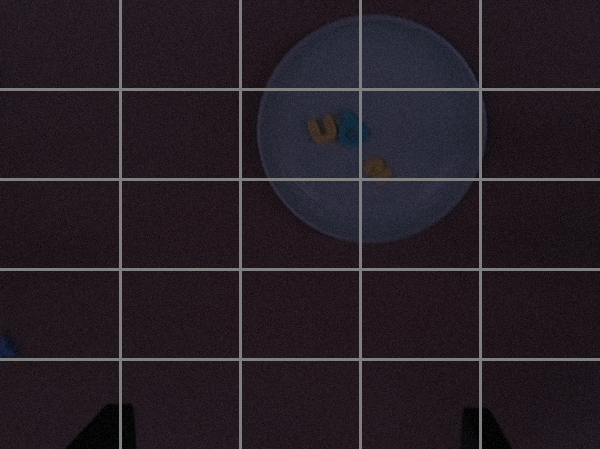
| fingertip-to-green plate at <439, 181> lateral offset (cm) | right by 10.5 |
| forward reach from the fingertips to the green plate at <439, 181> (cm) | 35.2 |
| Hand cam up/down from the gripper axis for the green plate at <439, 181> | up |
